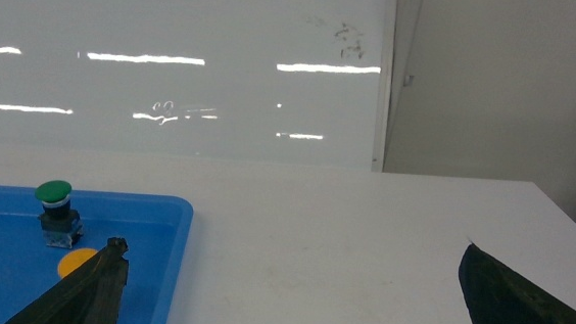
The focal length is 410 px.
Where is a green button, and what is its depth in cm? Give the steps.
Pixel: (50, 192)
Opposite edges: (35, 191), (69, 191)
Size in the image = 69 - 35 = 34 px
True size ≈ 3.7 cm
Depth = focal length · true size / size in the image = 410 · 3.7 / 34 = 44.6 cm
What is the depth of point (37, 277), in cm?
43.7
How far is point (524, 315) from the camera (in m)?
0.079
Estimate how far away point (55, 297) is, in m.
0.077
